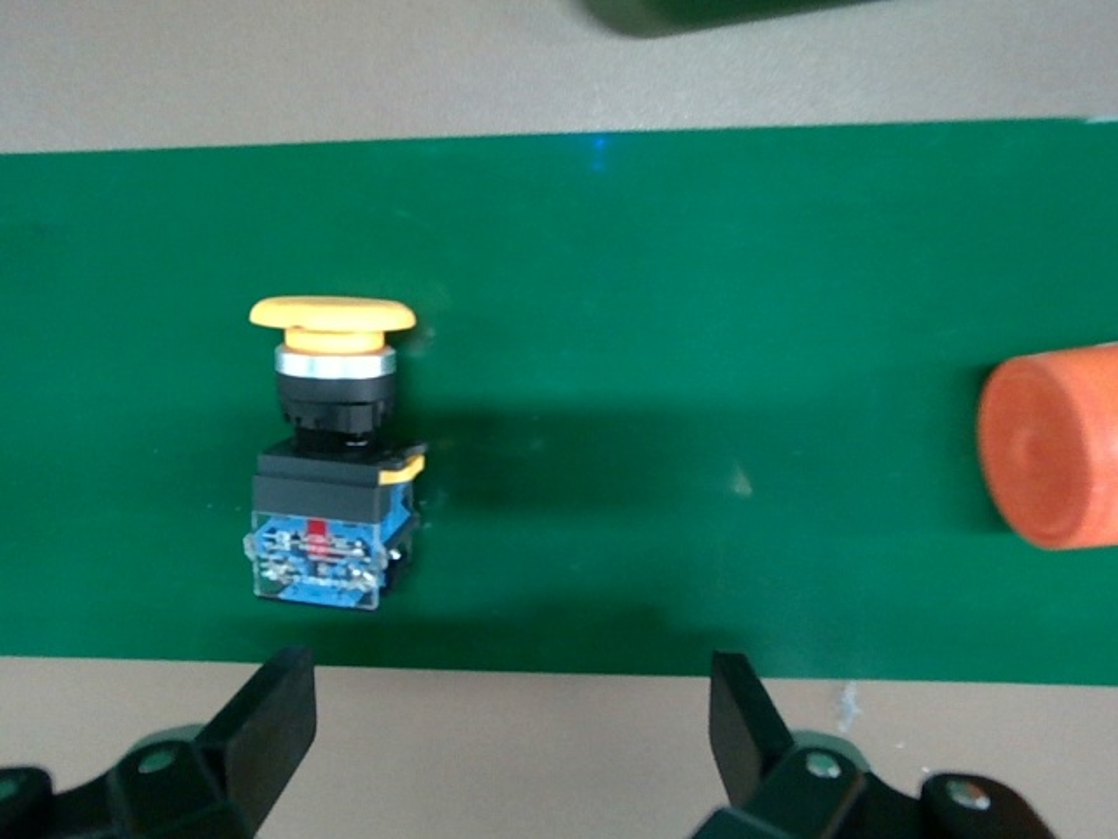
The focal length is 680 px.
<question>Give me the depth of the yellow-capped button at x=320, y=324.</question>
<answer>16.4 centimeters.</answer>
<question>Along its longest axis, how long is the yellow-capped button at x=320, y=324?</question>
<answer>3.7 centimeters.</answer>
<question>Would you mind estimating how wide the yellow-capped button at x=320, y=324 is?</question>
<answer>1.4 centimeters.</answer>
